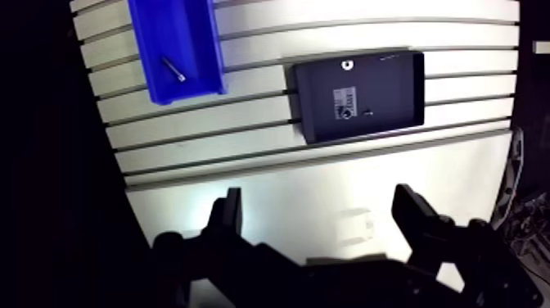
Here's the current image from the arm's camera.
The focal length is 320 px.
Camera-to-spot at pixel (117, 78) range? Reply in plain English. Close to 45.6 cm.
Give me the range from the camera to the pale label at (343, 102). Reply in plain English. The depth is 48.5 cm.
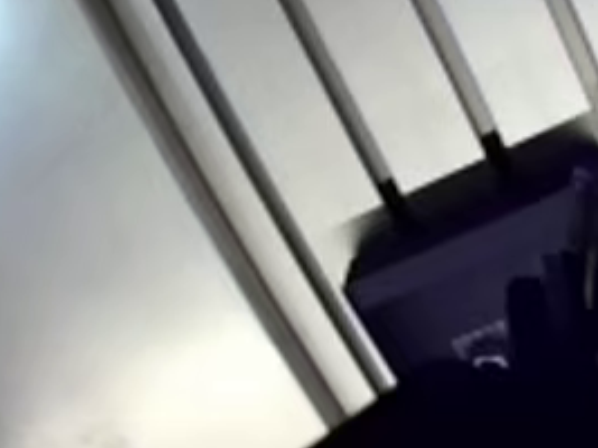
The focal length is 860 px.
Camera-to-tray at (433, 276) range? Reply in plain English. Close to 35.6 cm.
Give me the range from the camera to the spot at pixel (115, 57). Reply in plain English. The depth is 36.4 cm.
